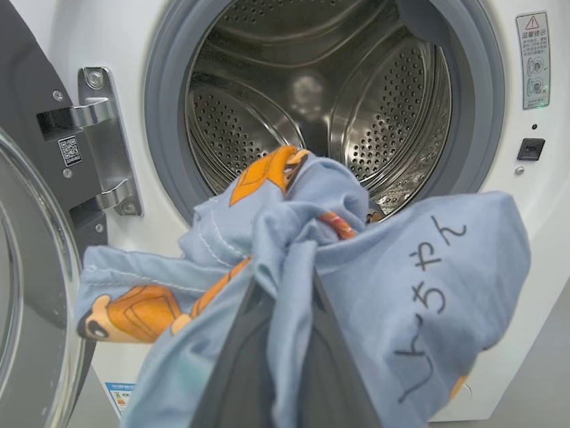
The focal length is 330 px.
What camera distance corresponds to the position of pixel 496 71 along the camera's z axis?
0.889 ft

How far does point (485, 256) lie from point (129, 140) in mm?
300

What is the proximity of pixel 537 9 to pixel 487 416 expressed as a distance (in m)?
0.555

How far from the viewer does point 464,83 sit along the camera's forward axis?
29.7cm

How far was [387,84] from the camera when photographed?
23.62 inches

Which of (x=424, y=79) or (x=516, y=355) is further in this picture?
(x=424, y=79)

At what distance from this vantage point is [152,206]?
338 mm

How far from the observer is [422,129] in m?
0.636

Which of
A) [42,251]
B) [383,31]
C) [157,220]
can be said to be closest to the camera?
[42,251]

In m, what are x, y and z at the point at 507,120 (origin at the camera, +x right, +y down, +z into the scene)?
(0.205, -0.087, 0.295)

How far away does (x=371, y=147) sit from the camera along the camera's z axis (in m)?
0.666

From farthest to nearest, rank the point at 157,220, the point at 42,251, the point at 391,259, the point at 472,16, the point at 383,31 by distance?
the point at 383,31
the point at 157,220
the point at 472,16
the point at 42,251
the point at 391,259

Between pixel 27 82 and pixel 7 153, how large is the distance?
0.099 m

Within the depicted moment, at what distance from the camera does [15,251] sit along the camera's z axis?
20.5 cm

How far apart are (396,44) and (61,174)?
21.23 inches

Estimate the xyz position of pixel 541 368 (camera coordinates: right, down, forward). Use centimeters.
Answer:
(48.5, 29.4, 61.3)

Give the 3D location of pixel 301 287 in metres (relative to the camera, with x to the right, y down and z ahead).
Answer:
(0.004, 0.018, 0.082)

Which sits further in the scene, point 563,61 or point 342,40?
point 342,40

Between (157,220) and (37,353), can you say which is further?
(157,220)

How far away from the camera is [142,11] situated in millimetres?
250

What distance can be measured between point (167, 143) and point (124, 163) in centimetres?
4.5

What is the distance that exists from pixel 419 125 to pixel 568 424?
1.862ft

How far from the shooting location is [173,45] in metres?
0.262
